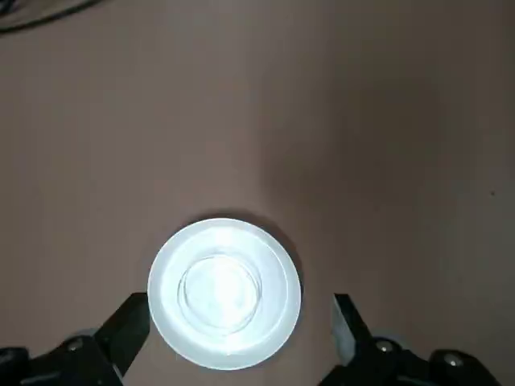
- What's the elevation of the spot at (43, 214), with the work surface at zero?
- 0 millimetres
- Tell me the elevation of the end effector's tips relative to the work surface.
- 229 millimetres
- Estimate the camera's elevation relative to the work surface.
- 381 millimetres
